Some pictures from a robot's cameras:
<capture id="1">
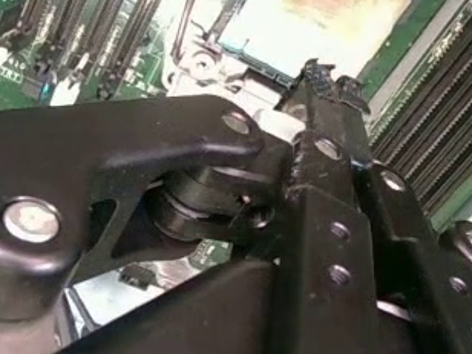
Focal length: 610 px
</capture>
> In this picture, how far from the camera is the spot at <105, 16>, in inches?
roughly 7.5 inches
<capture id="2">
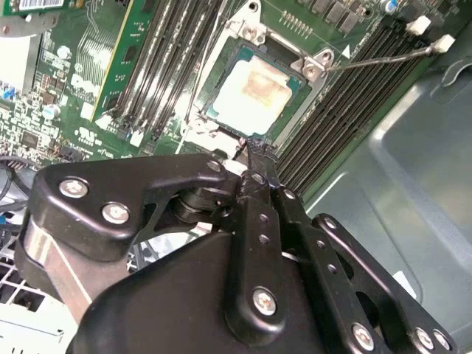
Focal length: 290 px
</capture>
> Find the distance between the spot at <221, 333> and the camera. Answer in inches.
roughly 2.3 inches
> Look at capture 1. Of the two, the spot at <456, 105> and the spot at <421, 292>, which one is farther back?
the spot at <456, 105>
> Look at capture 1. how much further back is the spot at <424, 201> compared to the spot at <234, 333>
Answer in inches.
roughly 6.0 inches
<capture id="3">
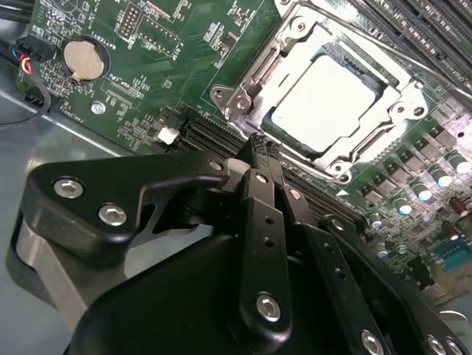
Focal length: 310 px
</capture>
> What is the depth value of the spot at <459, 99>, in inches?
roughly 6.3 inches
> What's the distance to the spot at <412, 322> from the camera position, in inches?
roughly 3.2 inches
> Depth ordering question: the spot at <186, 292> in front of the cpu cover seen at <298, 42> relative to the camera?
yes
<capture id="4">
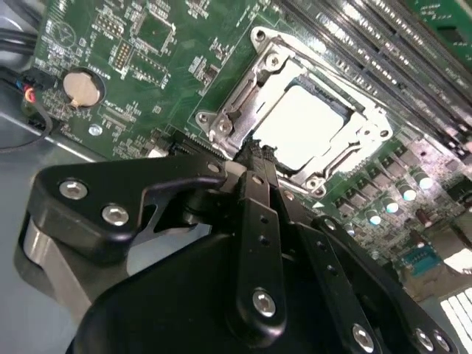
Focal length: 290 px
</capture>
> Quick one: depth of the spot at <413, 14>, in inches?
roughly 5.3 inches
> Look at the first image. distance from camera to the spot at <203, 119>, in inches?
roughly 4.3 inches
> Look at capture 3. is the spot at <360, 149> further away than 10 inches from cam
no
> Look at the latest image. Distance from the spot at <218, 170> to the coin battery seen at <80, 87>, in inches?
roughly 4.2 inches
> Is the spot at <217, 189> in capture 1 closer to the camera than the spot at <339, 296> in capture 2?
no
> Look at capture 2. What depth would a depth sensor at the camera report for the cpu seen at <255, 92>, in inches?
roughly 7.6 inches
